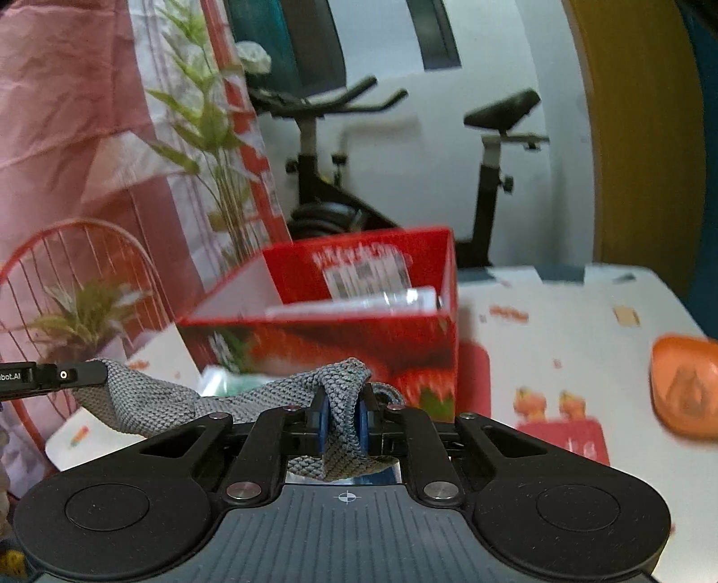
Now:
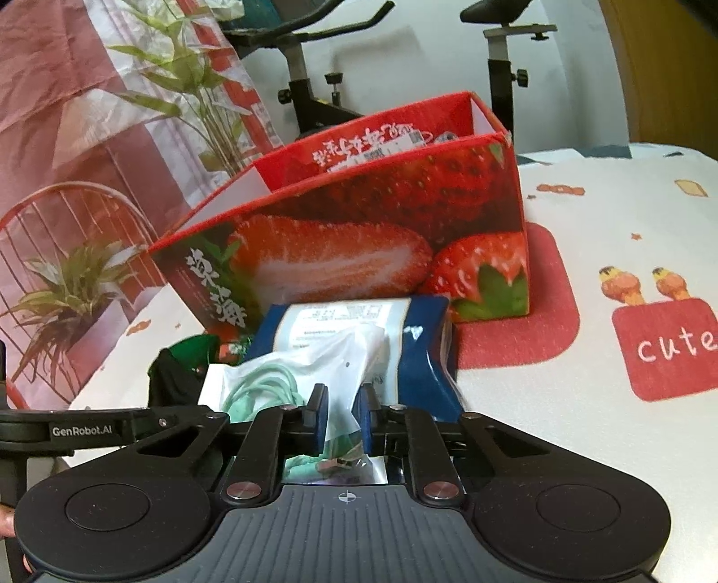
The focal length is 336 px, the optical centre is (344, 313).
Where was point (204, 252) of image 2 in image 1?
[225, 339]
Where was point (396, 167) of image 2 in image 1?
[374, 321]
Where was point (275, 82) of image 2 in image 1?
[285, 145]
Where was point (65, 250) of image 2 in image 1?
[81, 282]
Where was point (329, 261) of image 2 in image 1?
[319, 367]
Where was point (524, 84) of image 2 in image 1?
[509, 190]
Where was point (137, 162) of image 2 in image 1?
[155, 213]
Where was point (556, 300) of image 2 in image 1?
[476, 411]
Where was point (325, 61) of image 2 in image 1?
[334, 134]
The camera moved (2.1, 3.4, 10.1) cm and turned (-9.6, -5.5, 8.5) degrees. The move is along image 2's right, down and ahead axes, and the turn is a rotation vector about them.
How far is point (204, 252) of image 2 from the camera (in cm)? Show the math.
Match in image 1: (225, 339)
Lens distortion: too large to triangulate
Estimated depth ≈ 25.1 cm
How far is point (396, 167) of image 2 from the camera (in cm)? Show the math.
Match in image 1: (374, 321)
Lens distortion: too large to triangulate
Estimated depth ≈ 16.6 cm
